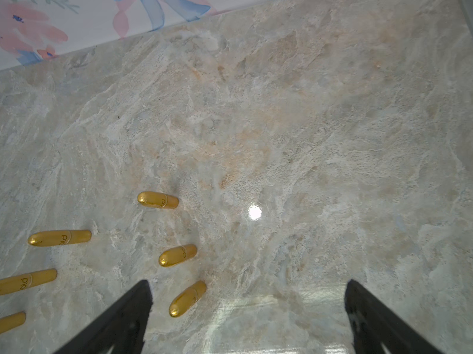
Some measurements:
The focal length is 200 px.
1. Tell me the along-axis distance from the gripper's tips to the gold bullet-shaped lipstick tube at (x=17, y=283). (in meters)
0.111 meters.
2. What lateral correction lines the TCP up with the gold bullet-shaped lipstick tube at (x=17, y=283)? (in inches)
12.2 inches to the left.
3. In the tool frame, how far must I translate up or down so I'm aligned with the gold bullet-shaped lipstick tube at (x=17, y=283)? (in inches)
5.8 inches down.
